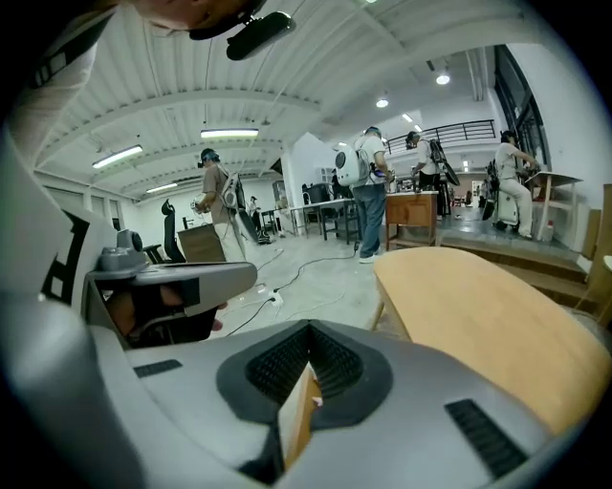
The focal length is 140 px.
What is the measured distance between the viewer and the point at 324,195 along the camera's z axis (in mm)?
3754

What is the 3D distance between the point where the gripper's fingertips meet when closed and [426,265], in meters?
0.58

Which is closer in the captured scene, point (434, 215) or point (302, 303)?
point (302, 303)

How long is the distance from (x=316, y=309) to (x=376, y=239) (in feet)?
3.38

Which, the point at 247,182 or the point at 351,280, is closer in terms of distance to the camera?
the point at 351,280

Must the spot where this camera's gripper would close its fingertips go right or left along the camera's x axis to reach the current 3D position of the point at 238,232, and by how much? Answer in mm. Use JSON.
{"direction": "left", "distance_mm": 813}

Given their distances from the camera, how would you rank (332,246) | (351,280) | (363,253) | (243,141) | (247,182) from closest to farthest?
1. (351,280)
2. (363,253)
3. (332,246)
4. (243,141)
5. (247,182)

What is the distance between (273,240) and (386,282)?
3.52 meters

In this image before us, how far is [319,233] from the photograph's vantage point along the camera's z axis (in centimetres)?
366.2

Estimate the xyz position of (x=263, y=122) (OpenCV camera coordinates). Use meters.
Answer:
(-0.847, -2.361, 2.160)

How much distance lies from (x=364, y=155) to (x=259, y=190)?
4.84 metres

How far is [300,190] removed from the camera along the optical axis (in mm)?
4026

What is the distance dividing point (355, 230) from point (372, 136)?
5.118 ft

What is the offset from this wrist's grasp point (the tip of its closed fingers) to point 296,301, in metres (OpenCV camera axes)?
(-0.085, 0.386, 1.014)

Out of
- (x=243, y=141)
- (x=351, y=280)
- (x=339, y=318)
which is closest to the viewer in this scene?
(x=339, y=318)

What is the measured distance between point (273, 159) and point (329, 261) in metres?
4.42

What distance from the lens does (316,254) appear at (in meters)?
2.15

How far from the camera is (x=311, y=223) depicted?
12.243 ft

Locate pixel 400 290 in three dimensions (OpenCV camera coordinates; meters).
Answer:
(0.259, 0.123, 0.358)

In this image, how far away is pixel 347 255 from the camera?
192.8 centimetres

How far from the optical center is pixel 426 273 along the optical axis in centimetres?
40.6

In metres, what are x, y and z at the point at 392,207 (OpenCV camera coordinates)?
(1.050, -0.493, 1.615)

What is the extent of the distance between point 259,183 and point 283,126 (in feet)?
8.86

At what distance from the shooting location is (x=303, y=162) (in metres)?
4.19

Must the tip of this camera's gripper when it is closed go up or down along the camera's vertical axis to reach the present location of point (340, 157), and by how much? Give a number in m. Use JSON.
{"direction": "up", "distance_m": 0.998}

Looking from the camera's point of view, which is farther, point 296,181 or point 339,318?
point 296,181

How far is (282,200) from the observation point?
188.04 inches
